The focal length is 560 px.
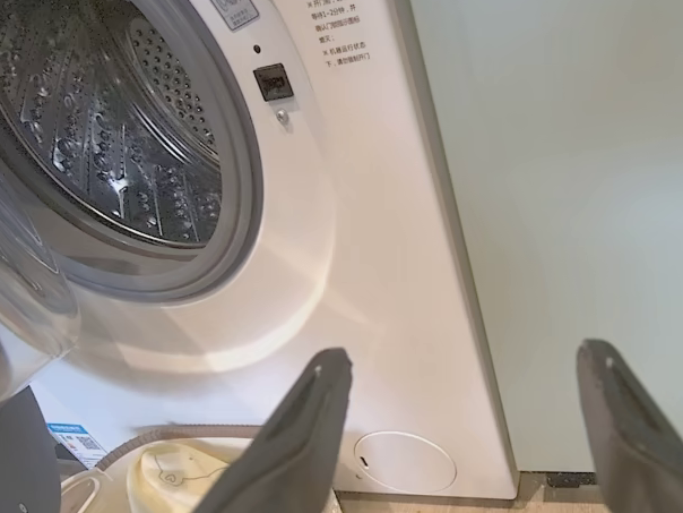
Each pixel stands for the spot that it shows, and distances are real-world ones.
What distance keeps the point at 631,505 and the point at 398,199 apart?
31.8cm

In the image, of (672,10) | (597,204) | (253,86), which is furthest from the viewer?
(253,86)

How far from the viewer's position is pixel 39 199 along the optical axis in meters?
0.58

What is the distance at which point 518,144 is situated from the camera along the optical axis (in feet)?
1.07

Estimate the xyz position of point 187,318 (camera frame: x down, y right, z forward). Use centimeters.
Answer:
(6.1, -14.4, 56.0)

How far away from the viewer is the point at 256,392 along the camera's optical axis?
0.56 m

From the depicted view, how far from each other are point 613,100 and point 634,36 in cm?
3.5

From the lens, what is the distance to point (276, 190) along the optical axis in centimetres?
43.6

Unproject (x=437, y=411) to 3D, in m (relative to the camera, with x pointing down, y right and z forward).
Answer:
(0.144, 0.086, 0.492)

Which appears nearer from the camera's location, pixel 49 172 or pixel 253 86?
pixel 253 86

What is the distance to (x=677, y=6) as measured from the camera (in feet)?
0.84

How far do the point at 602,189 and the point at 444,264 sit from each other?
12.4 centimetres

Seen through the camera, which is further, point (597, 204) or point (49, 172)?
point (49, 172)

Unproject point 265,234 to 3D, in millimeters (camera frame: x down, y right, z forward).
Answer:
(-16, -60, 466)

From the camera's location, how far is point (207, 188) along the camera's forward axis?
21.07 inches

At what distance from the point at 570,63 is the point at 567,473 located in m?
0.42

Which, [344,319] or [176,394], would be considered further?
[176,394]

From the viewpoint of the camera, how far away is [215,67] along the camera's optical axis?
15.39 inches

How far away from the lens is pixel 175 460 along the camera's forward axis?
604 millimetres

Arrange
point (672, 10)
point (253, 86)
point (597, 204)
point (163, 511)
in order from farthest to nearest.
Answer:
1. point (163, 511)
2. point (253, 86)
3. point (597, 204)
4. point (672, 10)

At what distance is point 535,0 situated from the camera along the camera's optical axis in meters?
0.28

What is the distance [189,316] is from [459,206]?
1.006 feet

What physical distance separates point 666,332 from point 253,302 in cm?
34.9
